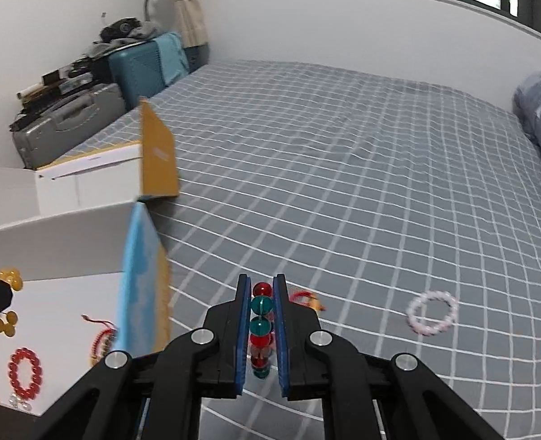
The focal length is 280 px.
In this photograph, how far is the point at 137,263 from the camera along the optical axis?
9.35 inches

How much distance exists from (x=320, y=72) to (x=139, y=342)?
1074mm

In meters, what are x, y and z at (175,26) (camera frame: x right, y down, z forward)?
(-0.447, -0.922, 1.028)

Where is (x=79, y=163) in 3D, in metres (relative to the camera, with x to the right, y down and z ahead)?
(-0.391, -0.115, 0.460)

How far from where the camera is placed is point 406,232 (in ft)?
1.342

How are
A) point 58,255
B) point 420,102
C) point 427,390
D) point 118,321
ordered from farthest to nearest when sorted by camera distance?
point 420,102
point 58,255
point 118,321
point 427,390

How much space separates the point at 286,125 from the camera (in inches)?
28.52

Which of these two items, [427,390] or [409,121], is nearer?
[427,390]

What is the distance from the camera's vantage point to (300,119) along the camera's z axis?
0.746 m

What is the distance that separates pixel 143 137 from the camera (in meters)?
0.287

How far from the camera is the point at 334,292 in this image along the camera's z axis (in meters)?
0.330

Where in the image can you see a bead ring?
[432,312]

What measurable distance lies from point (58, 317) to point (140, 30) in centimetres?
114.1

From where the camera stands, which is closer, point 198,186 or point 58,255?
point 58,255

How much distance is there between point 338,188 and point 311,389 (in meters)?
0.465

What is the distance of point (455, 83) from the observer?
0.807 m

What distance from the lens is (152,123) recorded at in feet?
1.093

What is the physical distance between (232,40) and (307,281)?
120.7cm
